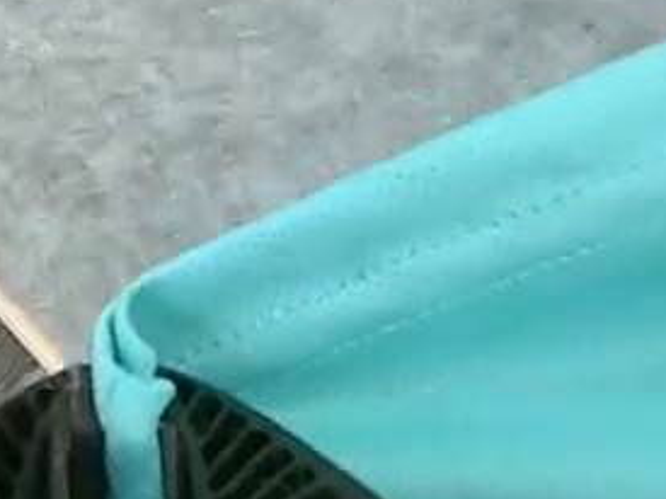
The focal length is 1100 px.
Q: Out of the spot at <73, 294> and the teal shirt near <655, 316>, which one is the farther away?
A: the spot at <73, 294>
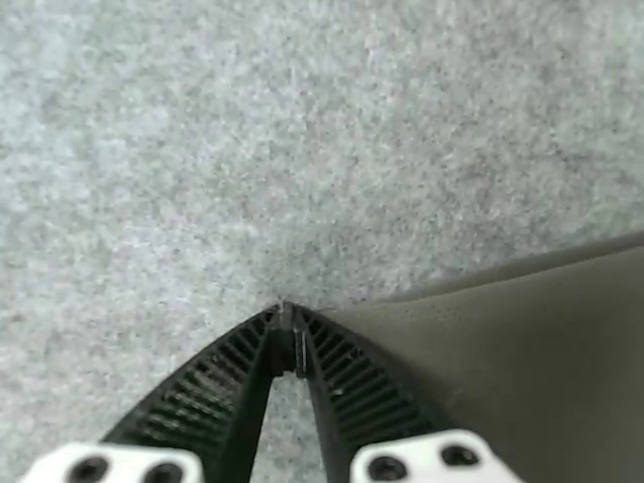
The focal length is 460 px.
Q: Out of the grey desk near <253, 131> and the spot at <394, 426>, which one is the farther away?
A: the grey desk near <253, 131>
